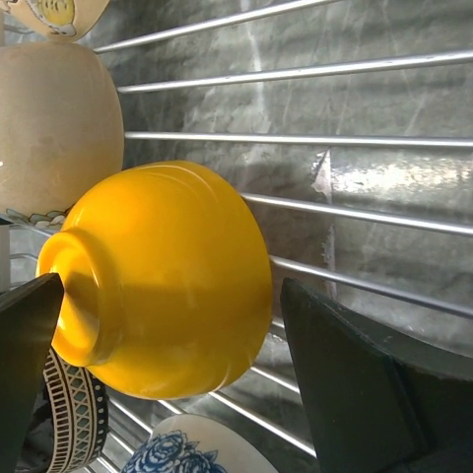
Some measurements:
[request] Compared to 20 cm, is the yellow bowl at pixel (160,256) wider?
[reply] nope
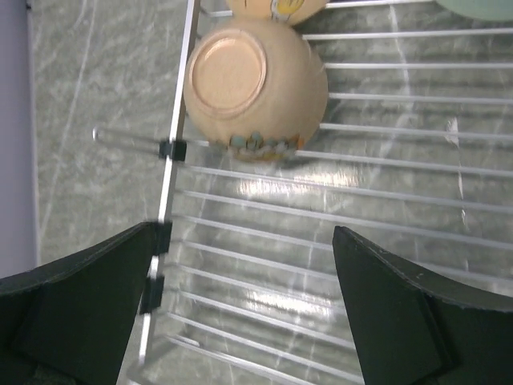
[request] Compared to 20 cm, is the tan bowl at pixel (255,88) wider?
[reply] nope
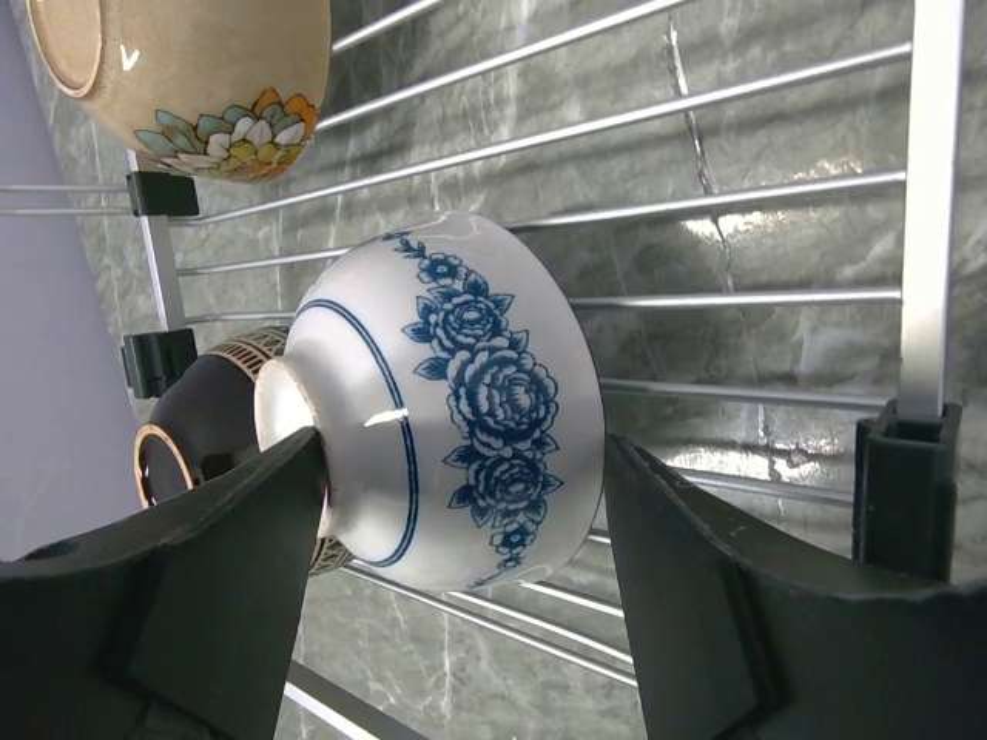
[request] Compared to 10 cm, is the white bowl wider?
[reply] nope
